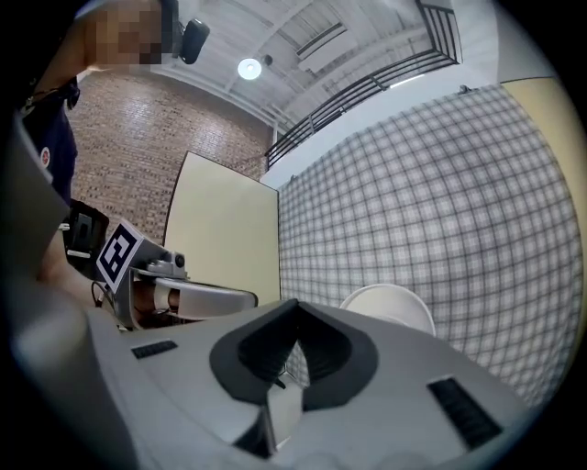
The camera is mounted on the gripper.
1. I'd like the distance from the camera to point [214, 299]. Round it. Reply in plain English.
0.1 m or so.
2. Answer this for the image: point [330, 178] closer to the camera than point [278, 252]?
yes
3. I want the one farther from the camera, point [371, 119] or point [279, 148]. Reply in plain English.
Point [279, 148] lies farther out.
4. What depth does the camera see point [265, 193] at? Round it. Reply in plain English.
The depth is 1.2 m.
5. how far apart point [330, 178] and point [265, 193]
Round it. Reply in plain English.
My estimate is 0.6 m.
